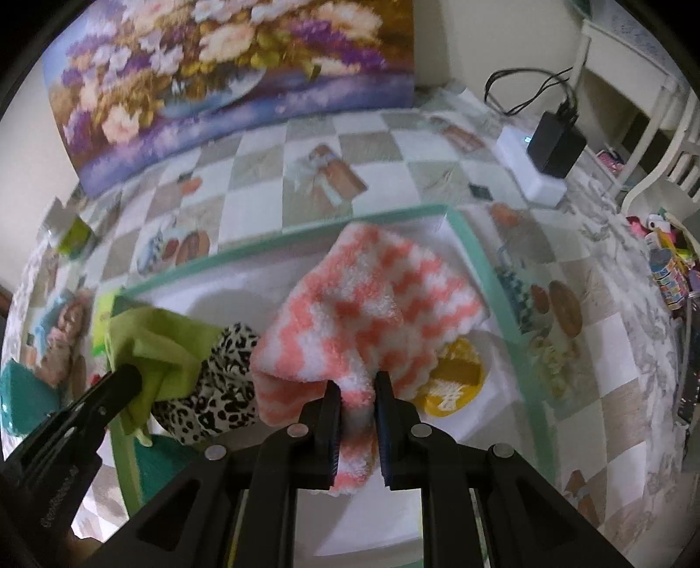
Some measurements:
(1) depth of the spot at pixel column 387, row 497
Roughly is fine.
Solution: 135 millimeters
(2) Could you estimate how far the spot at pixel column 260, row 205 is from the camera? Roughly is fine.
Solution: 228 millimeters
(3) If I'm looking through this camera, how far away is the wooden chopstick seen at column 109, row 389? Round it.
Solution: The camera can't see the wooden chopstick from here.
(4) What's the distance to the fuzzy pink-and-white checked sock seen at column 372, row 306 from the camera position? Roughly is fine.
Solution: 121 millimeters
